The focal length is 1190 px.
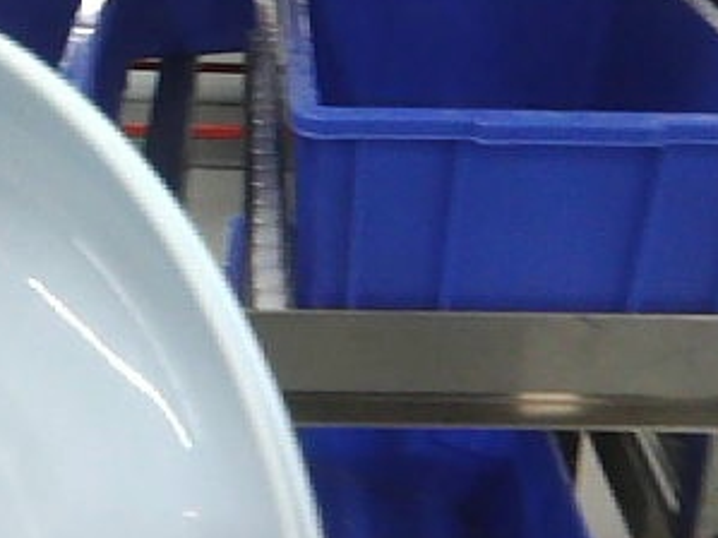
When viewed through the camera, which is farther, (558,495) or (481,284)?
(558,495)

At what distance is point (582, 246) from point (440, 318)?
11.5 cm

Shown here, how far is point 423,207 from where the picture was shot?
82.9cm

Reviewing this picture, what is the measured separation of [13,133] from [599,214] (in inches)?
28.20

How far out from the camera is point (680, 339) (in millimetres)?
873

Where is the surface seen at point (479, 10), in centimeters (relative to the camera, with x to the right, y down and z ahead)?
(13.3, -28.7, 134.2)

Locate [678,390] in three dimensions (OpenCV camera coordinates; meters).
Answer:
(0.240, 0.092, 0.903)

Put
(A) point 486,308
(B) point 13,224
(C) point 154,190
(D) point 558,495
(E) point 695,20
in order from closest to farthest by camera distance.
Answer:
(C) point 154,190, (B) point 13,224, (A) point 486,308, (E) point 695,20, (D) point 558,495

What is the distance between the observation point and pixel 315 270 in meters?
0.883

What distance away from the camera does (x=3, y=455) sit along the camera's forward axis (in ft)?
0.499

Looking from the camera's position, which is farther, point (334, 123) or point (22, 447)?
point (334, 123)

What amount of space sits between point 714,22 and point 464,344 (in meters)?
0.323

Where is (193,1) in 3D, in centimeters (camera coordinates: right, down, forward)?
(-18.9, -30.5, 136.3)

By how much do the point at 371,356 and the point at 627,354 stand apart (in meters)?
0.191

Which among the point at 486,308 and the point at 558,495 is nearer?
the point at 486,308

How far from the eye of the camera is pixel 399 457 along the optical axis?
4.939 feet

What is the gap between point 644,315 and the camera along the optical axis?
2.869 feet

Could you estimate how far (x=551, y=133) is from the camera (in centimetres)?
78.4

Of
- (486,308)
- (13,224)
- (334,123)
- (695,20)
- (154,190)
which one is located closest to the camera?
(154,190)

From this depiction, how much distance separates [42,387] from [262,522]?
0.035 metres

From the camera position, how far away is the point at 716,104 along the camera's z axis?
915 millimetres

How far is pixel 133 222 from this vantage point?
14.1 centimetres

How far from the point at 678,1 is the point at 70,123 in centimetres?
100.0
